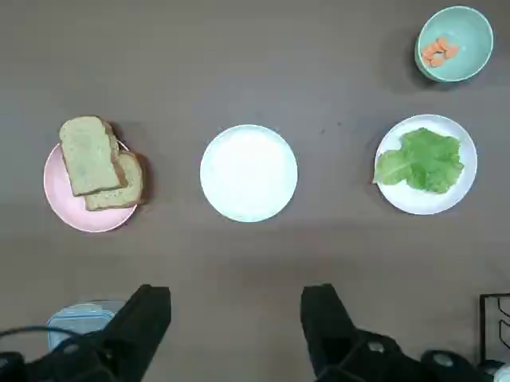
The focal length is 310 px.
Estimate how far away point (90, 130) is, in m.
0.570
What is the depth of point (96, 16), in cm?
59.5
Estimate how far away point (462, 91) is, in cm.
56.4
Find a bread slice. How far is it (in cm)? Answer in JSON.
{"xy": [89, 145], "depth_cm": 58.8}
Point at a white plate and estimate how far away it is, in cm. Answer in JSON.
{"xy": [249, 166], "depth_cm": 59.7}
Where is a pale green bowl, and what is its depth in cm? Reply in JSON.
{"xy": [466, 28], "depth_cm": 53.3}
